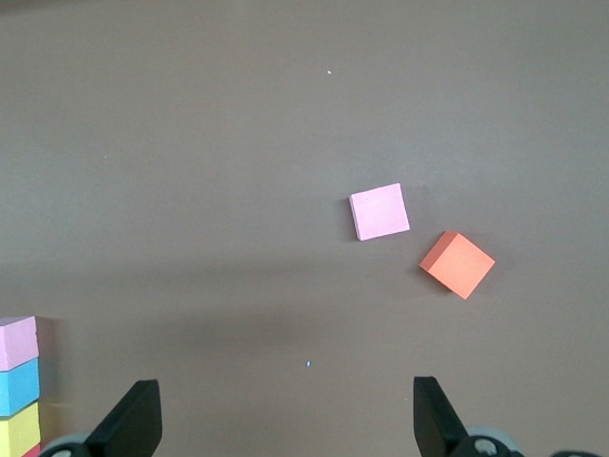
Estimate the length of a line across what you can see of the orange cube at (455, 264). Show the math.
Physical size ≈ 6.4 cm
Opposite edges: (441, 283), (473, 243)
Size in pixels = √((473 - 441)² + (283 - 243)²) = 51 px
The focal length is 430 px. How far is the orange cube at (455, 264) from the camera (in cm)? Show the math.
Distance from the camera = focal length × physical size / size in pixels = 430 × 6.4 / 51 = 54.0 cm
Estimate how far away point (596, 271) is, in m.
0.59
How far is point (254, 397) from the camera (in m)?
0.61
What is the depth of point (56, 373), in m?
0.63
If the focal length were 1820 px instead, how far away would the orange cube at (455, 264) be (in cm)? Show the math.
Distance from the camera = focal length × physical size / size in pixels = 1820 × 6.4 / 51 = 228.4 cm
